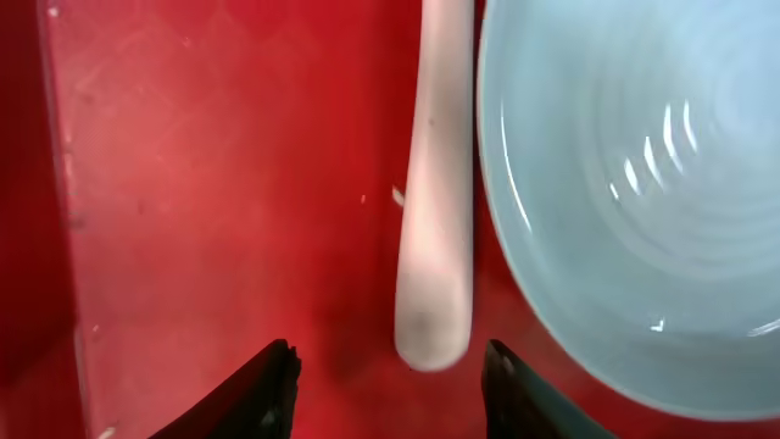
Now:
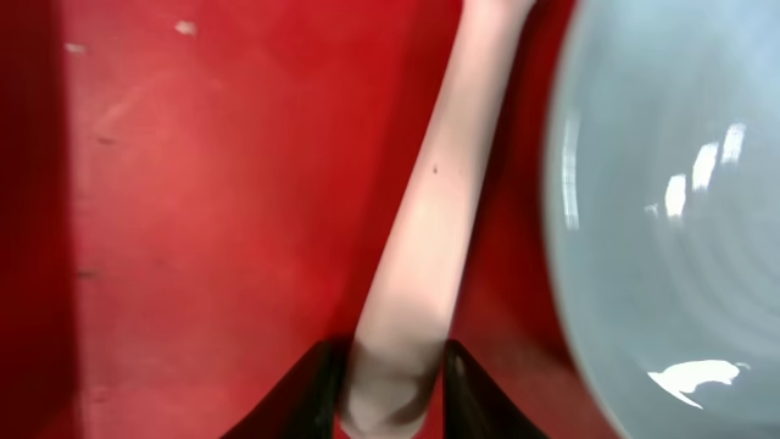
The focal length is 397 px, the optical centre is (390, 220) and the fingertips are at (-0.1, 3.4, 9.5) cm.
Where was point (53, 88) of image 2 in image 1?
[38, 50]
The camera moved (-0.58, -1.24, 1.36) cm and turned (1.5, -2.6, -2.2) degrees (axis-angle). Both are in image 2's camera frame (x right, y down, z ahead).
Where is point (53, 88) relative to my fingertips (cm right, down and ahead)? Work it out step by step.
In image 1: (38, 50)
Lens distortion: small
With the camera's turn undone = (38, 50) rotated by (-1.5, 2.6, 2.2) degrees = (79, 56)
Parallax in y = 56 - 88 = -32 px
Pixels from centre = 56 - 220 = -164 px
Depth = (focal length * move down - pixels from centre * move ahead) / parallax = (397 * (-1.24) - (-164) * 1.36) / (-32) = (-492.28 - (-223.04)) / (-32) = -269.24 / (-32) = 8.4 cm
Right of the camera ≈ -7.3 cm
Down from the camera ≈ -2.8 cm
From the fingertips = (right, down, depth) - fingertips = (-7.3, -2.8, 8.4) - (-0.1, 3.4, 9.5) = (-7.2, -6.2, -1.1) cm
Between the fingers? no
